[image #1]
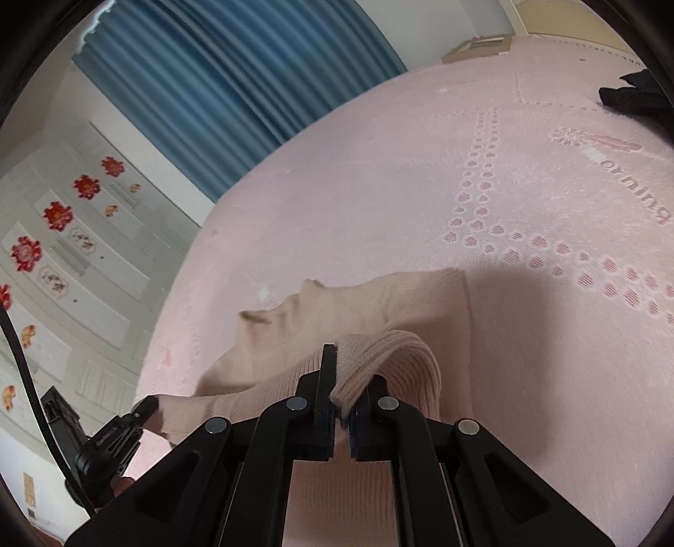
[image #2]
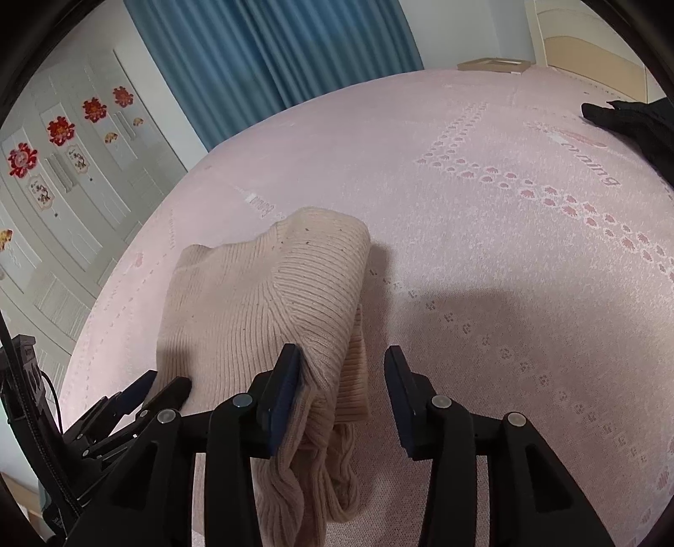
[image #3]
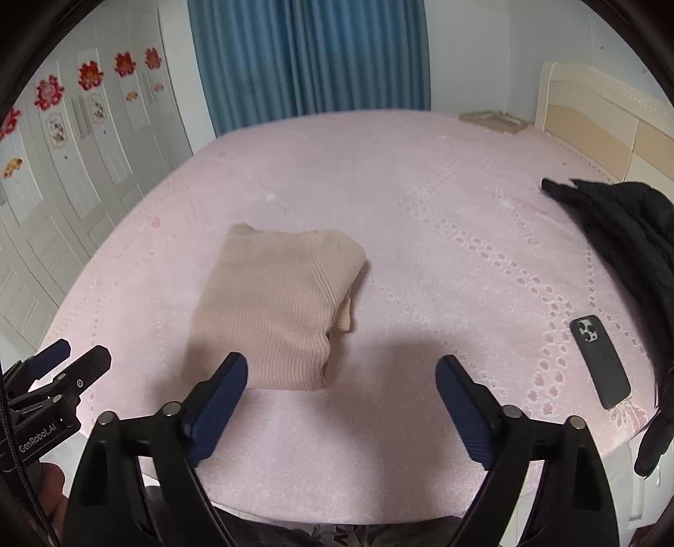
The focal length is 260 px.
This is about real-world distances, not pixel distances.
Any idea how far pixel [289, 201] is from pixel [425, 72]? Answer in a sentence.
That's roughly 1807 millimeters.
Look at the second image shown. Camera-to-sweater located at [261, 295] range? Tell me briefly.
Roughly 146 millimeters.
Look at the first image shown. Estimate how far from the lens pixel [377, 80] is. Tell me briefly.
Approximately 1350 millimeters.
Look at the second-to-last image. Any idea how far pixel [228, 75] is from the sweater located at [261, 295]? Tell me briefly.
Estimated: 2069 millimeters.
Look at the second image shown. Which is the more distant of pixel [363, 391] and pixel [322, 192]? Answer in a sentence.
Pixel [322, 192] is further.
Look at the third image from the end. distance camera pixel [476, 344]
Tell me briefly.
Maybe 177 millimeters.
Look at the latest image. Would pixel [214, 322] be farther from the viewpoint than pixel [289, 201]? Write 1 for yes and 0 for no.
0
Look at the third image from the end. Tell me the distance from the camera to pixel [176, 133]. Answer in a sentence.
It's about 1414 millimeters away.
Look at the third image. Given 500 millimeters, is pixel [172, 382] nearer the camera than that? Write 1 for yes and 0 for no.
1
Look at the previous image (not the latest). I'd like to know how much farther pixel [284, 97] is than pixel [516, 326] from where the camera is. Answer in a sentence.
Pixel [284, 97] sits 1353 millimeters further back.
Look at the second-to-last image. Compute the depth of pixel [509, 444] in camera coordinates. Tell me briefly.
About 51 millimeters from the camera.
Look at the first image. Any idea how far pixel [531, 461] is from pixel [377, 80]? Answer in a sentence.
I get 1972 millimeters.
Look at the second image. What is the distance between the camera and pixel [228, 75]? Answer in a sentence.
The camera is 1291 millimeters from pixel [228, 75].
